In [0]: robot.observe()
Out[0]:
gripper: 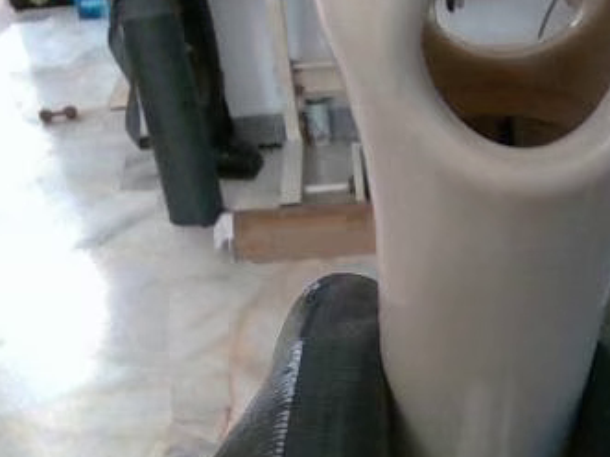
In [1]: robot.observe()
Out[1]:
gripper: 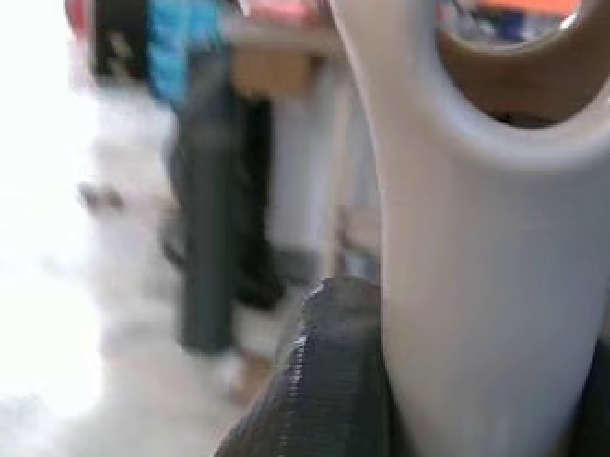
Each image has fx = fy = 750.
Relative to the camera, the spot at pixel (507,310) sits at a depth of 0.062 m.
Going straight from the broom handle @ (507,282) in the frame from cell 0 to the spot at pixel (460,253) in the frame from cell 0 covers 0.005 m.
